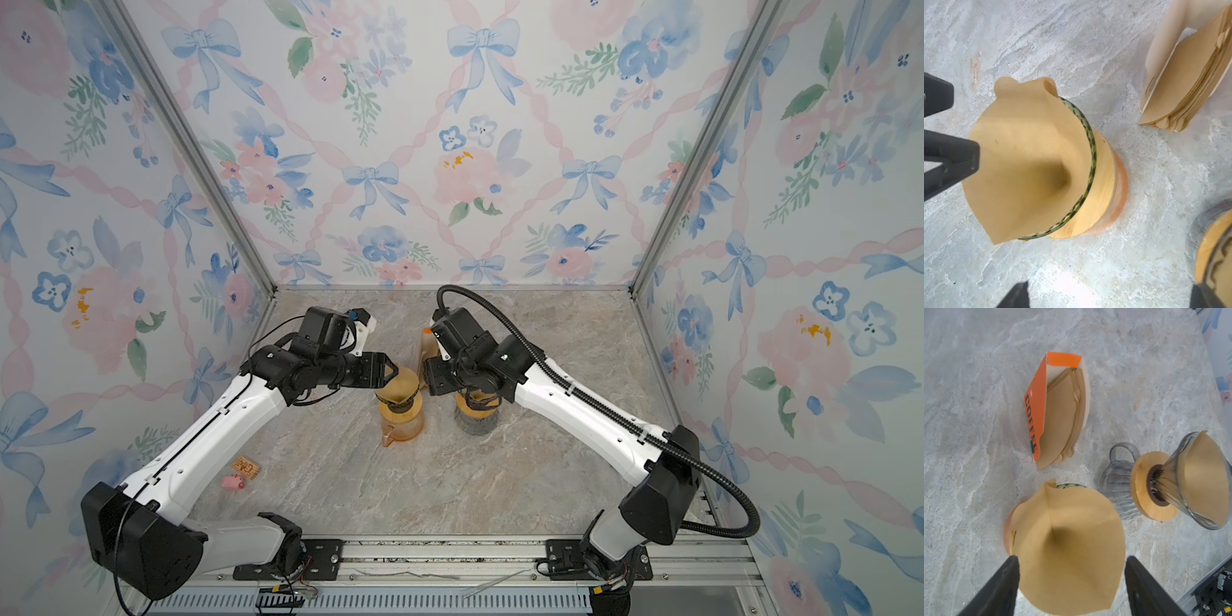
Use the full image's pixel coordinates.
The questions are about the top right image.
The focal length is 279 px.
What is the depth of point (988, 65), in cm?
41.5
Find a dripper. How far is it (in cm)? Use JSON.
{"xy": [1101, 188], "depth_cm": 23.6}
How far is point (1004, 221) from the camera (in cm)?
18.5
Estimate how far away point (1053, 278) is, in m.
0.34
